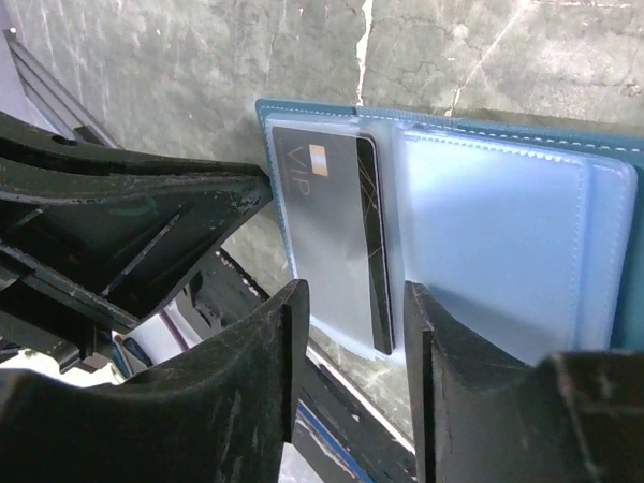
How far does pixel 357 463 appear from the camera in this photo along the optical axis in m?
0.268

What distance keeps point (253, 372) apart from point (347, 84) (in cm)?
10.7

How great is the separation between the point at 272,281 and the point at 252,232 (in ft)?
0.098

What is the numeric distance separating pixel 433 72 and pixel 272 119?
7.8cm

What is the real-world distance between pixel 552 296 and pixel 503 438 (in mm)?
82

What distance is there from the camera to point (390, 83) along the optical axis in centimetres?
14.0

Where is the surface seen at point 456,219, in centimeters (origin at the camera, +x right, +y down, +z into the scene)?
(3.8, -0.6, 12.8)

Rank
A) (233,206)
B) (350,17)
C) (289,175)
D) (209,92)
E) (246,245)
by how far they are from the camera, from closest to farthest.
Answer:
1. (350,17)
2. (289,175)
3. (233,206)
4. (209,92)
5. (246,245)

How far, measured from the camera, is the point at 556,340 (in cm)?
11.7

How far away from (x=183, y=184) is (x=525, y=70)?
136 millimetres

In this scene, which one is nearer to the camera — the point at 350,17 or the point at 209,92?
the point at 350,17

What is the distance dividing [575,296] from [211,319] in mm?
292

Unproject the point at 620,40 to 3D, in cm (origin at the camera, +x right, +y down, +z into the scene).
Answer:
(6.0, -4.1, 8.7)

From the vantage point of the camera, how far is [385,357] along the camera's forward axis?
188 mm

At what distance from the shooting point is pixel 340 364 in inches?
9.46

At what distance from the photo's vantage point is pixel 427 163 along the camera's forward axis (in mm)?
129

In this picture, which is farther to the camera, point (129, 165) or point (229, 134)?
point (229, 134)

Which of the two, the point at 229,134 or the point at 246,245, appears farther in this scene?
the point at 246,245

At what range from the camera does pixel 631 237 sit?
9.7cm

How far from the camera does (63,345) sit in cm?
18.8

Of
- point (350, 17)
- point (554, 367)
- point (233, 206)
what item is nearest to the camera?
point (554, 367)

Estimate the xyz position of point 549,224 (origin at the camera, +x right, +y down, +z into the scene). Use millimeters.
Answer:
(55, -4, 107)

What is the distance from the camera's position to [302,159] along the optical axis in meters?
0.175
